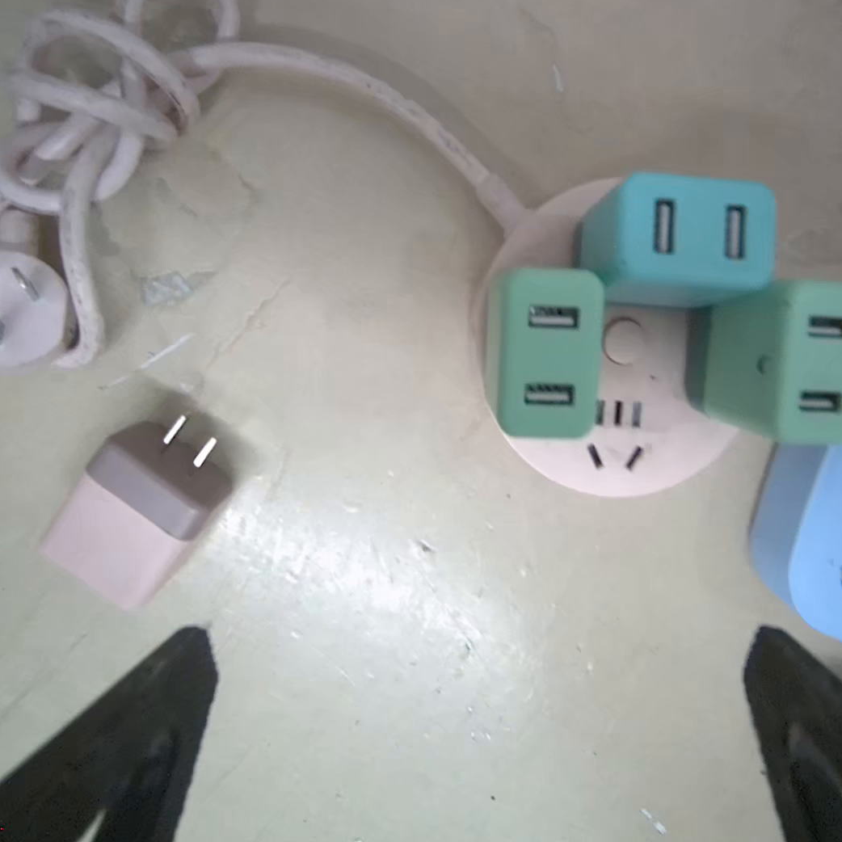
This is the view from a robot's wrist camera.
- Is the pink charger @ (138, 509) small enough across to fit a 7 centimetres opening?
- yes
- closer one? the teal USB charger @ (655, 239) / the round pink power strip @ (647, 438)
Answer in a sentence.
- From the camera's viewpoint, the closer of the teal USB charger @ (655, 239) and the round pink power strip @ (647, 438) is the teal USB charger.
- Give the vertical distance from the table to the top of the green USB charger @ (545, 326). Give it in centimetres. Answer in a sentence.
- The top of the green USB charger @ (545, 326) is 8 centimetres above the table.
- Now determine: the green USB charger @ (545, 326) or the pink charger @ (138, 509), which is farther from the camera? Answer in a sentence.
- Between the green USB charger @ (545, 326) and the pink charger @ (138, 509), the object deeper in the scene is the pink charger.
